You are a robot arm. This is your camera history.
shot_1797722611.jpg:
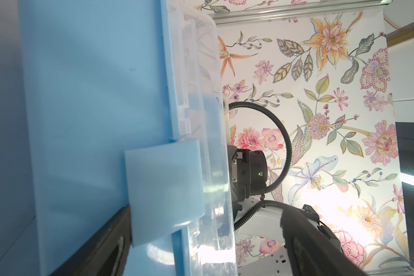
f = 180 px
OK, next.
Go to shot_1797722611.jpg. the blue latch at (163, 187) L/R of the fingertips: left
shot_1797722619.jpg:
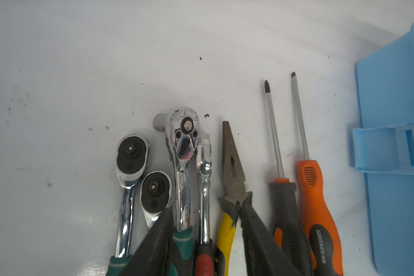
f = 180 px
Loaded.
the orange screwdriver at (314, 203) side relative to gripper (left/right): right
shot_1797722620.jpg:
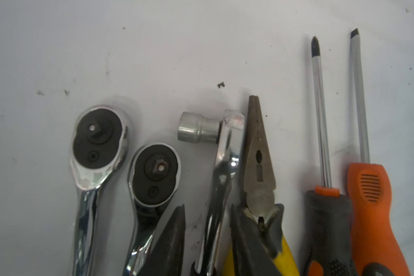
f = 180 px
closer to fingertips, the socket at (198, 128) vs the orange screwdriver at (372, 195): the socket
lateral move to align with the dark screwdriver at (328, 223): right 7 centimeters
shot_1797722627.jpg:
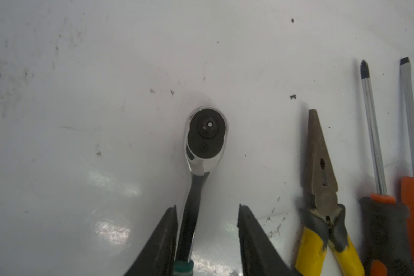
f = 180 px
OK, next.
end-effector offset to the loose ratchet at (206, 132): left 0 centimeters, up 3 centimeters, forward 3 centimeters
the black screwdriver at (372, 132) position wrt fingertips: right 14 centimeters, up 1 centimeter, forward 6 centimeters
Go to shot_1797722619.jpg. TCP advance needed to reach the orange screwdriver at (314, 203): 6 centimeters
